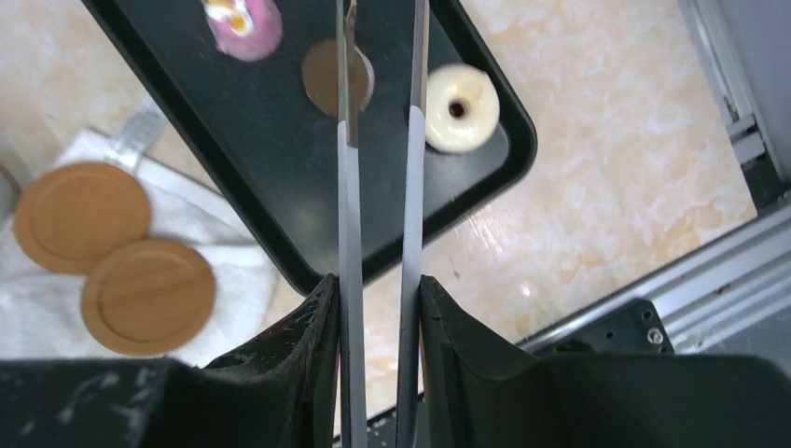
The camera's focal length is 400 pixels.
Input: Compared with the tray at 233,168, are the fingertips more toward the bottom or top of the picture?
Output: Bottom
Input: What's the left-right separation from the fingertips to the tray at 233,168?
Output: Left 133 mm
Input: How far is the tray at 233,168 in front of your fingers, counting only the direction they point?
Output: 177 mm
